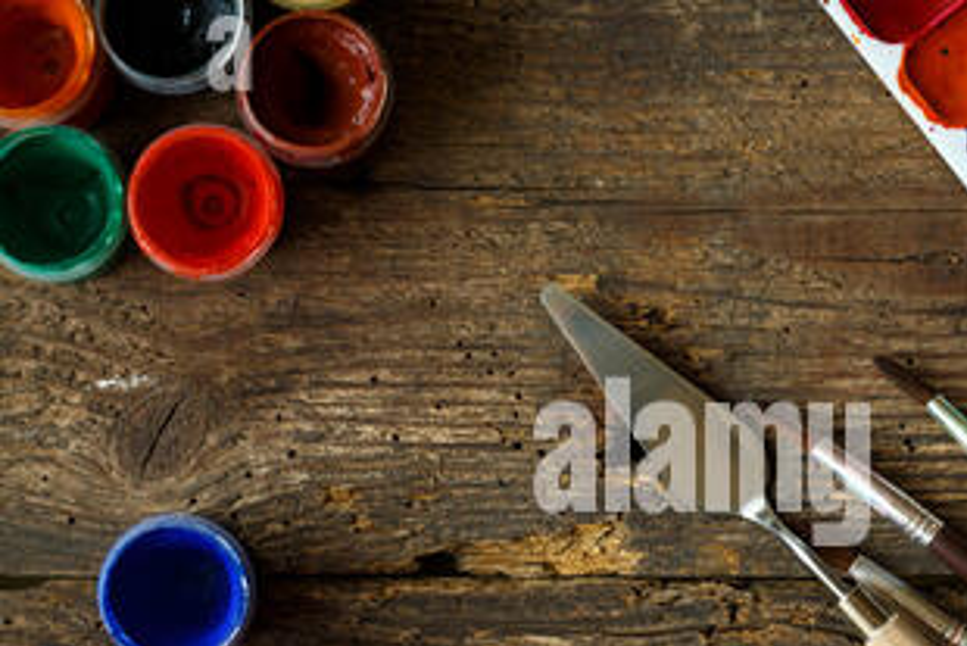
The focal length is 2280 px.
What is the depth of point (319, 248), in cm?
54.9
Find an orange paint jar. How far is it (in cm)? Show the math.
Position in the image: (204, 201)
Edges: (148, 148), (260, 257)
Apparent span = √((260 - 148)² + (257 - 148)²) = 156 px
Real span ≈ 3.7 cm
Depth = focal length × real span / apparent span = 2280 × 3.7 / 156 = 54.1 cm
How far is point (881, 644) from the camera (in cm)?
52.9
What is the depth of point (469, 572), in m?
0.55
